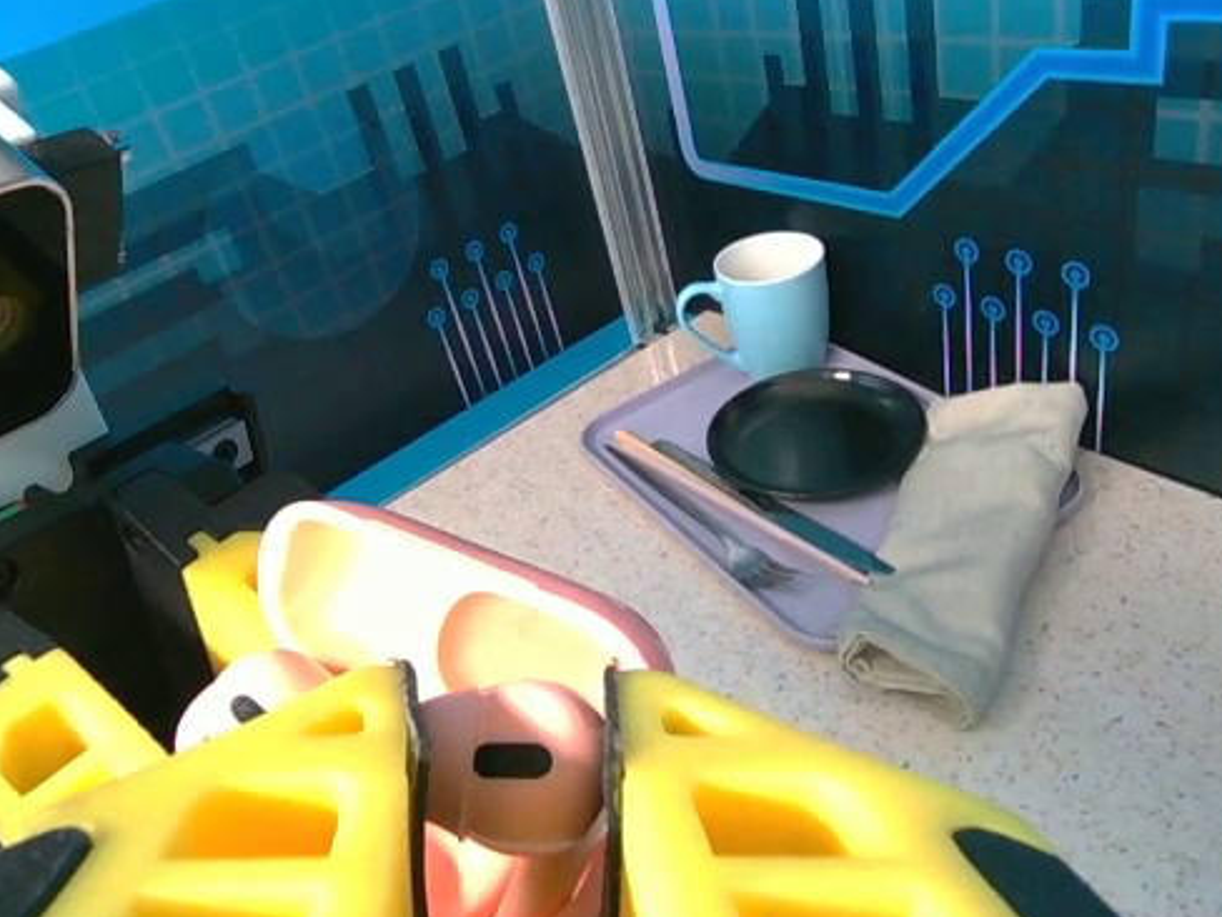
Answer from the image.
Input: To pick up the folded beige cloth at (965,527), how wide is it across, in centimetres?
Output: 9.0 cm
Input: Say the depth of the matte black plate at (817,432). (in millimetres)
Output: 710 mm
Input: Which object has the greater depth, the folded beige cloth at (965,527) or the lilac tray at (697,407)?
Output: The lilac tray
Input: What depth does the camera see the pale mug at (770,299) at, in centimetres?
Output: 73.3 cm
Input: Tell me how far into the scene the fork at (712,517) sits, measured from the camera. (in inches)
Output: 26.4 in
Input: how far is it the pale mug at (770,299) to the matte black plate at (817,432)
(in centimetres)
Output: 10.4 cm
